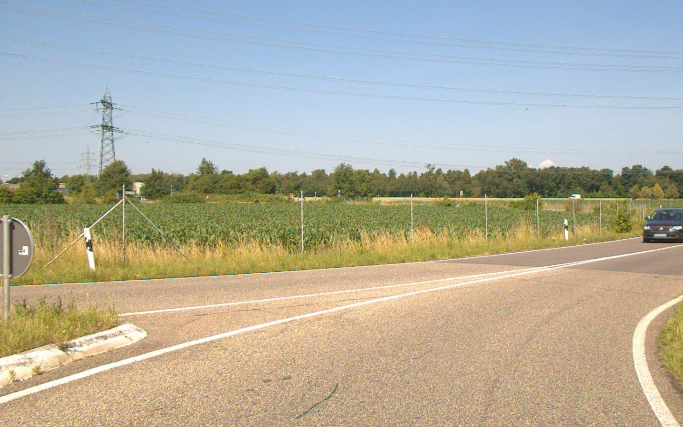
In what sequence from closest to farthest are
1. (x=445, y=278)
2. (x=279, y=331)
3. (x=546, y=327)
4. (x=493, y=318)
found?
1. (x=279, y=331)
2. (x=546, y=327)
3. (x=493, y=318)
4. (x=445, y=278)

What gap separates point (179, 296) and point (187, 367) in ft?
19.2

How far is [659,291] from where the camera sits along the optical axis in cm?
1425

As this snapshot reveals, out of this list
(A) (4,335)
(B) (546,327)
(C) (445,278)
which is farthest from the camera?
(C) (445,278)

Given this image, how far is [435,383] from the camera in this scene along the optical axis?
659cm

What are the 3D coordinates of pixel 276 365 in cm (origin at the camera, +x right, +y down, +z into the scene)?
(-62, 139, 728)

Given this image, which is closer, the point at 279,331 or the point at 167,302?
the point at 279,331

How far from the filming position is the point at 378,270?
18167 mm

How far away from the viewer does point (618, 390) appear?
6422 millimetres

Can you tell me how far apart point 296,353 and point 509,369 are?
2194 mm

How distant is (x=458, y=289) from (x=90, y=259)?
7.97 m

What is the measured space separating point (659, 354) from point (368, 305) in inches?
185

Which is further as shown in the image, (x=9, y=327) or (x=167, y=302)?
(x=167, y=302)

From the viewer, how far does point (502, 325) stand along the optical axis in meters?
9.95

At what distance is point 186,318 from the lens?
10410 mm

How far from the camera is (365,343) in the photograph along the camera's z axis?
848 centimetres

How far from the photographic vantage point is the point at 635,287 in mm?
14689

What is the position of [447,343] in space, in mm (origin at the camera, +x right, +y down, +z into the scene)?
(1189, 1399, 8447)

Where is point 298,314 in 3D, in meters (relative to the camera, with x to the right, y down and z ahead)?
(-0.60, 1.36, 10.73)

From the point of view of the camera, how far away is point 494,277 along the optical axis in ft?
53.8

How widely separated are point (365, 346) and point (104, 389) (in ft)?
9.58

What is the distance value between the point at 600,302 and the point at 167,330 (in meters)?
7.24

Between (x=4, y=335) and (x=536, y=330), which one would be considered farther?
(x=536, y=330)
